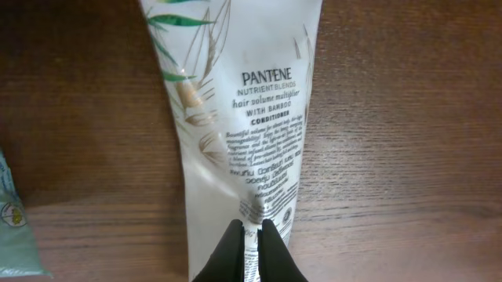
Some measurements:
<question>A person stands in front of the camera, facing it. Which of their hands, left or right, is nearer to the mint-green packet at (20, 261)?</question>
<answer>Right.</answer>
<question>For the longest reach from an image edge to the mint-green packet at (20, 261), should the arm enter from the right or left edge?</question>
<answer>Right.</answer>
